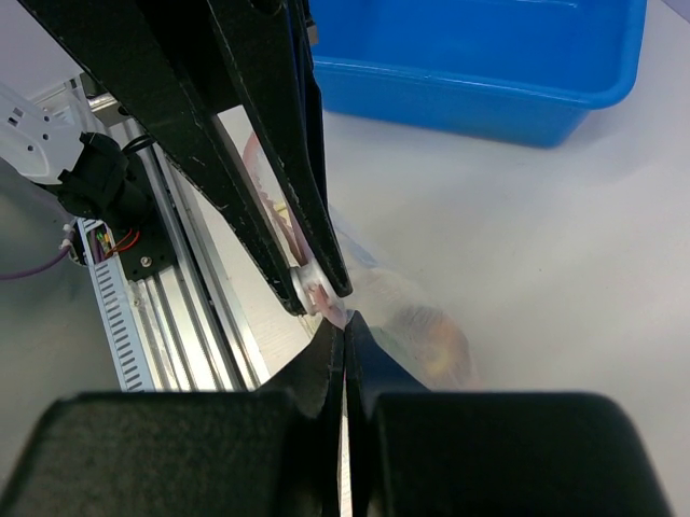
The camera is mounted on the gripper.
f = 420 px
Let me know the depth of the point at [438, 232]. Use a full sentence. The point at [438, 232] sits 51 centimetres from the camera.
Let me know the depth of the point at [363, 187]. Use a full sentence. The point at [363, 187] sits 55 centimetres from the camera.
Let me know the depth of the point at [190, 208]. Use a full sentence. The point at [190, 208] sits 58 centimetres from the camera.
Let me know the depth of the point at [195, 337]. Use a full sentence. The point at [195, 337] sits 51 centimetres from the camera.
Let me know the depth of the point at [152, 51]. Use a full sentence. The point at [152, 51] sits 9 centimetres from the camera.
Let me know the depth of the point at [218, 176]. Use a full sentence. The point at [218, 176] sits 10 centimetres from the camera.
